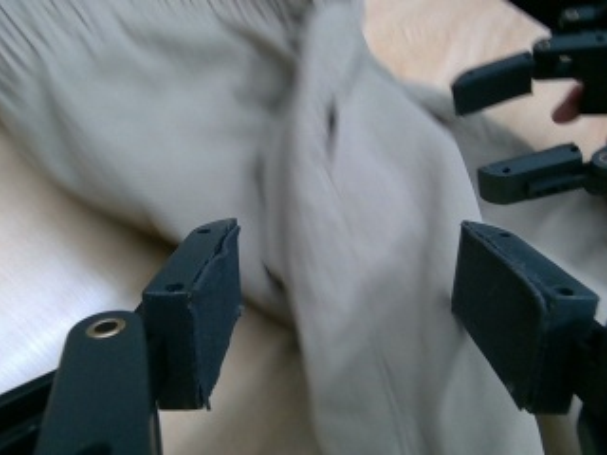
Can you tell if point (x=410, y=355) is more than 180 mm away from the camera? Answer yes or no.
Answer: No.
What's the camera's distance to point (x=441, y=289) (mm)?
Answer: 120 mm, roughly.
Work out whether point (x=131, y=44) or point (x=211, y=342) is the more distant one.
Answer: My answer is point (x=131, y=44).
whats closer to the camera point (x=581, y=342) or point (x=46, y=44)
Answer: The closer one is point (x=581, y=342).
